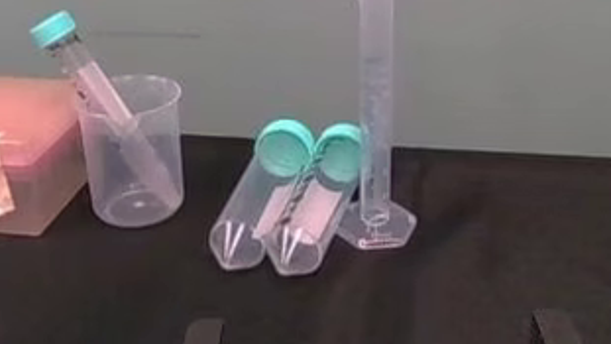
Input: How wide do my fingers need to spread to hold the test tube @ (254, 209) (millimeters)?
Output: 27
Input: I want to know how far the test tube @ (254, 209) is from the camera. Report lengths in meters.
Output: 0.402
